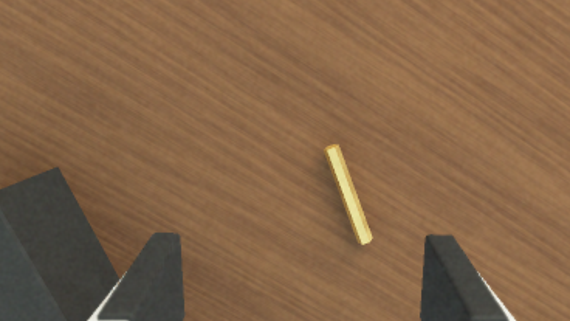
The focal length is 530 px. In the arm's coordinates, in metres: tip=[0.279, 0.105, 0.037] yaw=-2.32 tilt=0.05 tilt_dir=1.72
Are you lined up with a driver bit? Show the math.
Driver bit: at (347, 194)
Where the gripper would land: (306, 207)
Error right in the picture ≈ 0.014 m
Error up in the picture ≈ 0.007 m
Picture right, in the arm's axes = (cos(yaw), sin(yaw)) = (cos(-2.32), sin(-2.32)) = (-0.681, -0.732)
Picture up, in the arm's axes = (-sin(yaw), cos(yaw)) = (0.732, -0.681)
Move = error right * picture right + error up * picture up = 0.014 * (-0.681, -0.732) + 0.007 * (0.732, -0.681) = (-0.004, -0.015) m
New position = tip + move = (0.279, 0.105) + (-0.004, -0.015) = (0.275, 0.090) m
Length of the move = sqrt((-0.004)^2 + (-0.015)^2) = 0.016 m
Lined up (within 0.02 m)? 0.016 < 0.02, so yes
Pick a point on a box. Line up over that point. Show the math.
Box: at (19, 287)
Where the gripper would land: (306, 207)
Error right in the picture ≈ -0.084 m
Error up in the picture ≈ -0.011 m
Picture right, in the arm's axes = (cos(yaw), sin(yaw)) = (cos(-2.32), sin(-2.32)) = (-0.681, -0.732)
Picture up, in the arm's axes = (-sin(yaw), cos(yaw)) = (0.732, -0.681)
Move = error right * picture right + error up * picture up = -0.084 * (-0.681, -0.732) + (-0.011) * (0.732, -0.681) = (0.049, 0.069) m
New position = tip + move = (0.279, 0.105) + (0.049, 0.069) = (0.328, 0.174) m
Length of the move = sqrt(0.049^2 + 0.069^2) = 0.085 m
Lined up already (within 0.02 m)? 0.085 >= 0.02, so no
